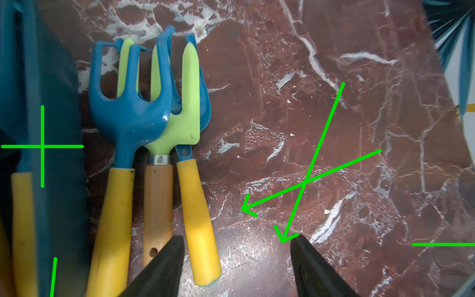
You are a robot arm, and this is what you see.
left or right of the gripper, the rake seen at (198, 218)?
Left
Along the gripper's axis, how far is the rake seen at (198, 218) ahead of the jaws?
4.0 cm
